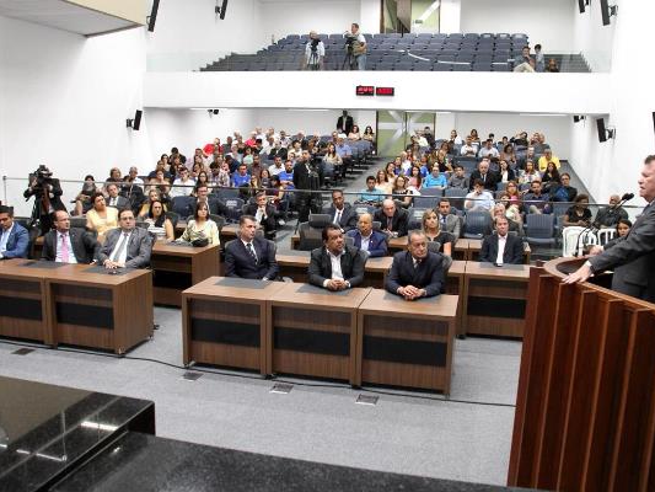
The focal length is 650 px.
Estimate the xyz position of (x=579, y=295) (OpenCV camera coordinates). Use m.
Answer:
(0.94, 0.18, 2.42)

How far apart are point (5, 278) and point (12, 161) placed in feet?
21.2

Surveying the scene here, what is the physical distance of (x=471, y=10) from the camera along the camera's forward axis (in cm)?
2145

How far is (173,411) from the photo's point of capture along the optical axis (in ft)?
15.1

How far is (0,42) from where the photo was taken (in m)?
11.1

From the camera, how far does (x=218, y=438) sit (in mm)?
4208

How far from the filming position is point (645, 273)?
2.63 meters

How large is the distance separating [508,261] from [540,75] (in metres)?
7.65

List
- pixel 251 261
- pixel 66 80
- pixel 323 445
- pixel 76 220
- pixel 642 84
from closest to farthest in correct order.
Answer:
pixel 323 445, pixel 251 261, pixel 76 220, pixel 642 84, pixel 66 80

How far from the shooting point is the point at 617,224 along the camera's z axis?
708cm

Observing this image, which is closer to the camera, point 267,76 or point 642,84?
point 642,84

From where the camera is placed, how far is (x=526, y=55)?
13.9 m

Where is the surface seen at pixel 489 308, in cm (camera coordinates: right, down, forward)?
(157, 60, 633)

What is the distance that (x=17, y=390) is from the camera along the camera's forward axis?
6.38ft

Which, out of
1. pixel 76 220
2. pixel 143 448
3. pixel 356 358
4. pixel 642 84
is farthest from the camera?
pixel 642 84

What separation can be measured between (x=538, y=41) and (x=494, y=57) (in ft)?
26.9

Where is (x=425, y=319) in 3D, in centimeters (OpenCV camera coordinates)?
(72, 54, 480)

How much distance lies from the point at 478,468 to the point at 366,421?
0.89 meters

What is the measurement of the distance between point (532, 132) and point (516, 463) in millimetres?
19609

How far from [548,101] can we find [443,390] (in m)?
9.92

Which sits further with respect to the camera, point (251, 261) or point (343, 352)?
point (251, 261)

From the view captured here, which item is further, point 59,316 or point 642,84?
point 642,84

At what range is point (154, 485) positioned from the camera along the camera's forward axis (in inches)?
61.4
